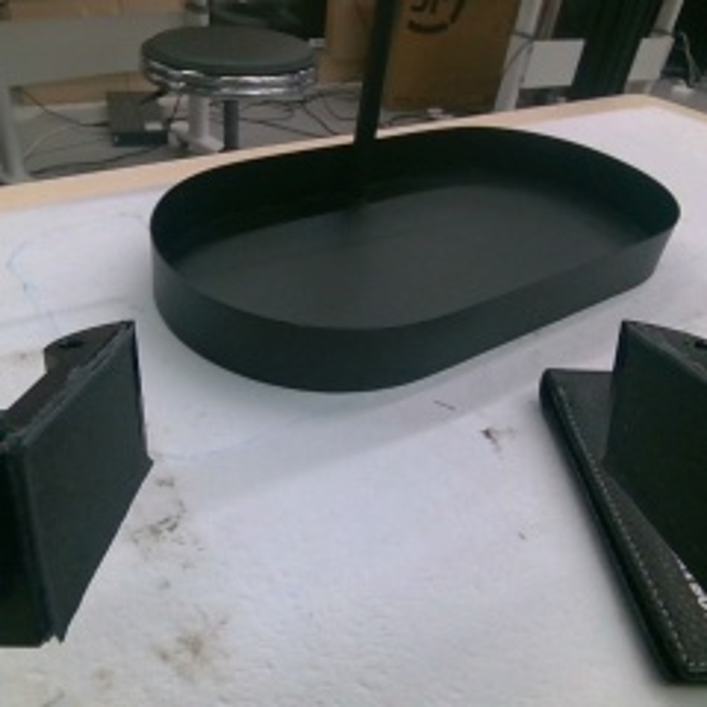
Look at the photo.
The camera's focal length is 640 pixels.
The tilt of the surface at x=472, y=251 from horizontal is 2°.
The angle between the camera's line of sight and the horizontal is 36°.
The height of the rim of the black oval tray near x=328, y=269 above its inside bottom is 2.8 cm.
